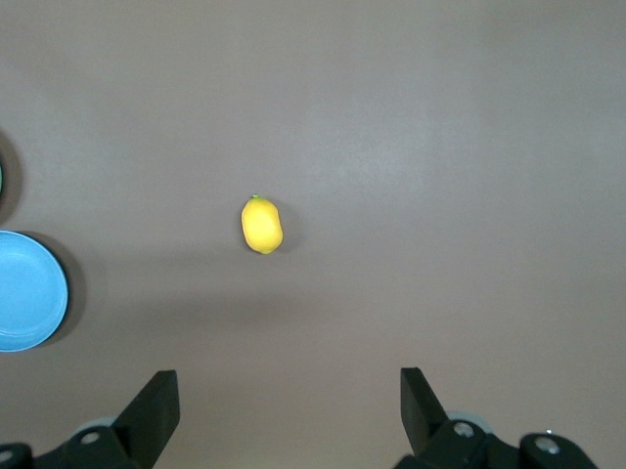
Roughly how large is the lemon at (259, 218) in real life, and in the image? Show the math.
True size ~ 9.2 cm
Opposite edges: (255, 194), (267, 253)
Size in pixels = sqrt((267 - 255)**2 + (253 - 194)**2) = 60 px
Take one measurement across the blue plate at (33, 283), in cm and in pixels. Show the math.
True size ~ 17.5 cm
Opposite edges: (34, 239), (34, 346)
Size in pixels = 346 - 239 = 107 px
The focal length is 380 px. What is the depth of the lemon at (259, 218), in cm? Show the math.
Depth = focal length * true size / size in pixels = 380 * 9.2 / 60 = 58.3 cm
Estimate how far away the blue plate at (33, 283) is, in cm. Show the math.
Depth = focal length * true size / size in pixels = 380 * 17.5 / 107 = 62.1 cm
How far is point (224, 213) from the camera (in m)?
0.617
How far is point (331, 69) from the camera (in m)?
0.594
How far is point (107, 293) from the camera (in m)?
0.628
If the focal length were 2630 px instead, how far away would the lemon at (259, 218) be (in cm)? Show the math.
Depth = focal length * true size / size in pixels = 2630 * 9.2 / 60 = 403.3 cm
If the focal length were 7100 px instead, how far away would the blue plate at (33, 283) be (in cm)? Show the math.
Depth = focal length * true size / size in pixels = 7100 * 17.5 / 107 = 1161.2 cm
